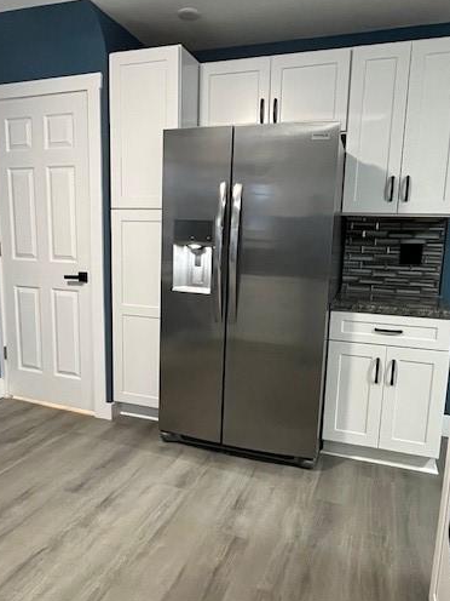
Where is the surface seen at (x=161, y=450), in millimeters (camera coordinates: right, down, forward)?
(-390, 917, 2776)

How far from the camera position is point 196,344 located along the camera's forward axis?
269 cm

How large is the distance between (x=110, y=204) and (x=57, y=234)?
467 millimetres

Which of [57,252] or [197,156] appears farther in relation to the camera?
[57,252]

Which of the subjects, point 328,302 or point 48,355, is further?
point 48,355

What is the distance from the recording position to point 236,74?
2932 millimetres

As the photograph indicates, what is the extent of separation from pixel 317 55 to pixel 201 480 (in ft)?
8.31

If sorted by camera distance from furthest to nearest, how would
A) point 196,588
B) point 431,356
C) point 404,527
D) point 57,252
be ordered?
point 57,252 → point 431,356 → point 404,527 → point 196,588

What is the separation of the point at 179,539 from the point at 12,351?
2187 mm

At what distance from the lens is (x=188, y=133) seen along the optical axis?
101 inches

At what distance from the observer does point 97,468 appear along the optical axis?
8.30 ft

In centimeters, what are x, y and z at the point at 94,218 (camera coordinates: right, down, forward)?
(-86, -54, 303)

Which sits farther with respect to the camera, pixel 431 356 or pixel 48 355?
pixel 48 355

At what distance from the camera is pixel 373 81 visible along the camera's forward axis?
269cm

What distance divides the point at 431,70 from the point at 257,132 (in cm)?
106

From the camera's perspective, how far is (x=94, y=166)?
299 centimetres

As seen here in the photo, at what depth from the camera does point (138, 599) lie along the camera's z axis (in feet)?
5.36

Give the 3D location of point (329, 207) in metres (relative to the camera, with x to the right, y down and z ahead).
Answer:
(0.54, -0.47, 2.37)

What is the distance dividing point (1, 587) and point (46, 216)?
2.30 m

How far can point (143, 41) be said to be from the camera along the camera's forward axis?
10.9ft

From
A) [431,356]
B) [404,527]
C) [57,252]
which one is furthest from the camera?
[57,252]

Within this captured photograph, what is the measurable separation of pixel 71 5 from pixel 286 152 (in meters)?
1.64

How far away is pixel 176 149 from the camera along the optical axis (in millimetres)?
2611
